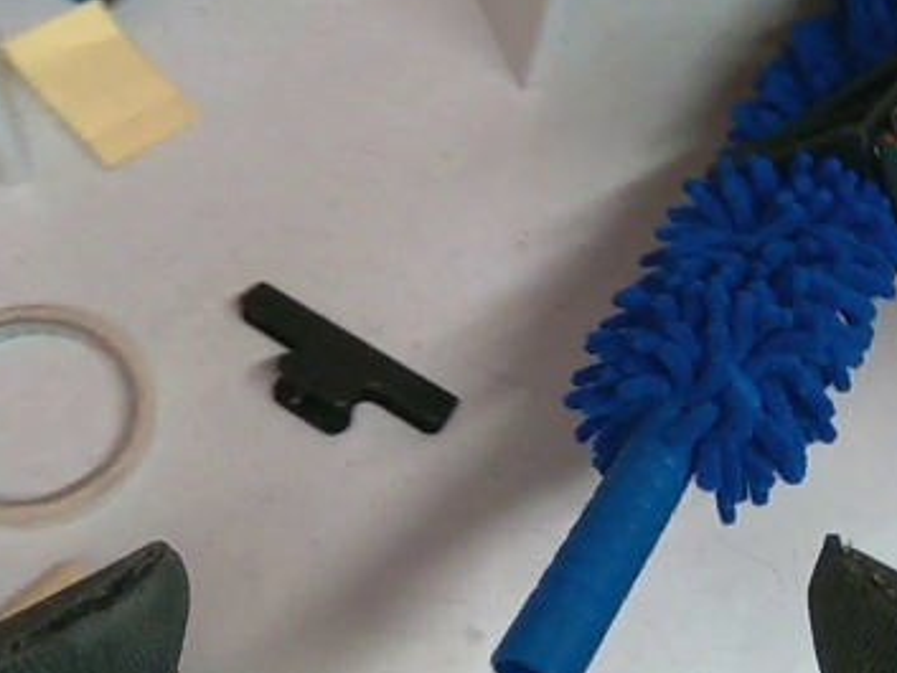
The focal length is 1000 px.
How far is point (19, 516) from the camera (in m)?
0.370
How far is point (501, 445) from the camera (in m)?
0.423
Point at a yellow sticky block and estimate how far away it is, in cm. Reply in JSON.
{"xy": [77, 59], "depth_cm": 45.0}
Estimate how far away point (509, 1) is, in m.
0.486
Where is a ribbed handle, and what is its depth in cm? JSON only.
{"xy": [555, 636], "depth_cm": 25.6}
